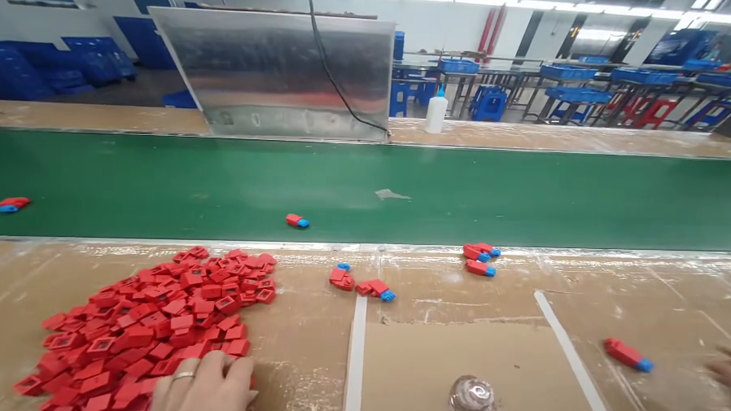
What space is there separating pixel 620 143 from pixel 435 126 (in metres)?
0.821

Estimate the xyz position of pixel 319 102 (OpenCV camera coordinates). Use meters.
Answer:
(-0.139, -0.420, 0.874)

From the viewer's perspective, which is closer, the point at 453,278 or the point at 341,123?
the point at 453,278

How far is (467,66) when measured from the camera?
309.5cm

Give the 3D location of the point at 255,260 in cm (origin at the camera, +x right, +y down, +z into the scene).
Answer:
(-17.1, 11.5, 41.3)

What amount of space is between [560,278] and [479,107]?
3.948m

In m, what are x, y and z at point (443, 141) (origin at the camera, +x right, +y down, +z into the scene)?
(0.290, -0.305, 0.967)

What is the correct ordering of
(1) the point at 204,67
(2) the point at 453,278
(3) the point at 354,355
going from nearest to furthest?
(3) the point at 354,355 → (2) the point at 453,278 → (1) the point at 204,67

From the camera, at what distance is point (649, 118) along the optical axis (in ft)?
13.239

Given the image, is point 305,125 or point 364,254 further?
point 305,125

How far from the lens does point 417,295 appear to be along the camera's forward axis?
368 mm

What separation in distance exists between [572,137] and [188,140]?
4.884 feet

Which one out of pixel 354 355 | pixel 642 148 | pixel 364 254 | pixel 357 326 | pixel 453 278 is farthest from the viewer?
pixel 642 148

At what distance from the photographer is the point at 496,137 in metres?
1.021

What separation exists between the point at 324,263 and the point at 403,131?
82.5 cm

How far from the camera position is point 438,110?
987mm

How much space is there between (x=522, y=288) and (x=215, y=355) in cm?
42.0

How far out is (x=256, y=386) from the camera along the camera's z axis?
0.890 ft

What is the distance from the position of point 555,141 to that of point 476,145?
1.224 feet

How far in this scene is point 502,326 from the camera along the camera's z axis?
1.044 ft

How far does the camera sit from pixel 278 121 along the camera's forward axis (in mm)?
940

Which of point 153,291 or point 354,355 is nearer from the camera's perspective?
point 354,355

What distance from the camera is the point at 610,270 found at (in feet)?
1.363
